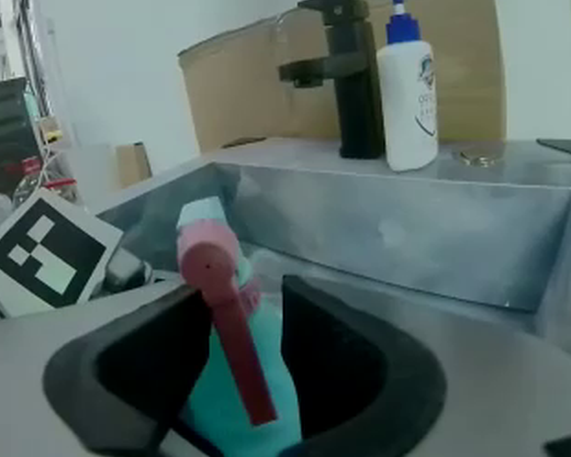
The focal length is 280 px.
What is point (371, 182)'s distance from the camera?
0.264 m

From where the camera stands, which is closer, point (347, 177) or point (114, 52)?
point (347, 177)

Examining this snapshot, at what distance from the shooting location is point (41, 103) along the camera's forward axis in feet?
8.309

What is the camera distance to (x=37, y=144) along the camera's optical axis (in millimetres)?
856

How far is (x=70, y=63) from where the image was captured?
97.6cm

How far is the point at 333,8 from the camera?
0.685 feet

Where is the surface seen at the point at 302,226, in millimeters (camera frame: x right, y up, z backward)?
(20, 2, -351)

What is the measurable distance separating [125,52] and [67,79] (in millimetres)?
876

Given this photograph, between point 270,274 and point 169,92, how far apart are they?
55.0 centimetres

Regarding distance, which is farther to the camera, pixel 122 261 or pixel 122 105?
pixel 122 105

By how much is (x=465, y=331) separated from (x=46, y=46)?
2279 mm

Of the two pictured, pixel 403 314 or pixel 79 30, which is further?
pixel 79 30

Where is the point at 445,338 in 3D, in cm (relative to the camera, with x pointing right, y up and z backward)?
(15.3, -11.3, -26.3)

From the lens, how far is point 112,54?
70.3cm

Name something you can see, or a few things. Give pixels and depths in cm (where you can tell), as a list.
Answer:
- black faucet (351, 79)
- white pump bottle (406, 103): 21.1 cm
- cardboard box (254, 89): 44.4 cm

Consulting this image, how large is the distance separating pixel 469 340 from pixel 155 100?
2.744ft

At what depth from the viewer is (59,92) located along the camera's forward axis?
1.264 m

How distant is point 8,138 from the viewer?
0.757 meters
